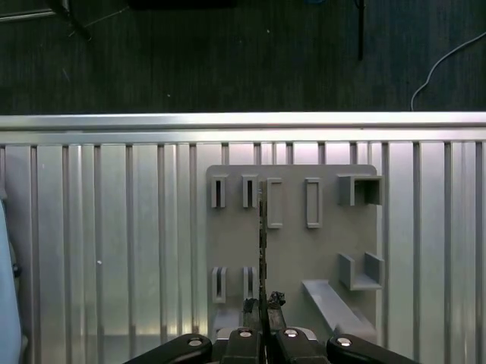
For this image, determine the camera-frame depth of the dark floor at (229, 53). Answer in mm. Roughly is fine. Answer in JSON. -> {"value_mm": 1190}
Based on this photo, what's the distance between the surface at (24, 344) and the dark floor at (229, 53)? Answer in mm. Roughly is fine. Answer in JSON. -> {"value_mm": 1122}
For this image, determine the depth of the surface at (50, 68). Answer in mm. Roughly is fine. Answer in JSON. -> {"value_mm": 1191}
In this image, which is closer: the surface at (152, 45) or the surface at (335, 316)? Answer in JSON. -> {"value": "surface at (335, 316)"}
